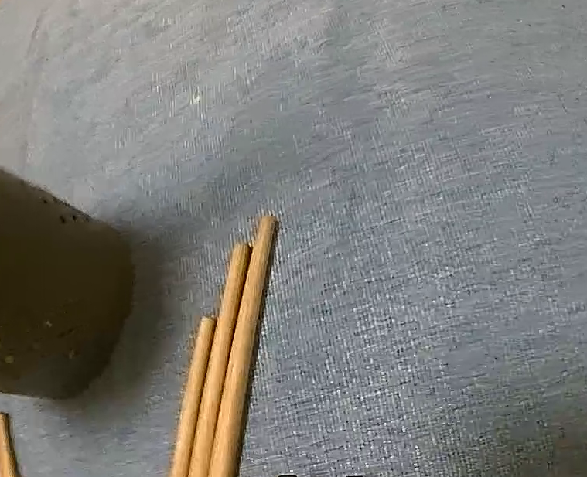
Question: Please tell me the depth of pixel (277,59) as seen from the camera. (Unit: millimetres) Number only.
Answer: 178

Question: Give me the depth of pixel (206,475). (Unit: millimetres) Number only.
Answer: 125

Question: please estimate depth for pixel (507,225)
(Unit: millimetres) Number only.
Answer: 124

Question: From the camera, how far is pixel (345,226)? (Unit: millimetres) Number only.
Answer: 141

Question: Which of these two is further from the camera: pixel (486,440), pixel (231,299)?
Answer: pixel (231,299)

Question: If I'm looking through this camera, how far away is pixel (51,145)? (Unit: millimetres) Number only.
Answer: 217

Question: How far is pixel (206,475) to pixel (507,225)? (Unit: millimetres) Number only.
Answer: 114

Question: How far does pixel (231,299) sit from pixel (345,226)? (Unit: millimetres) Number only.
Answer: 40

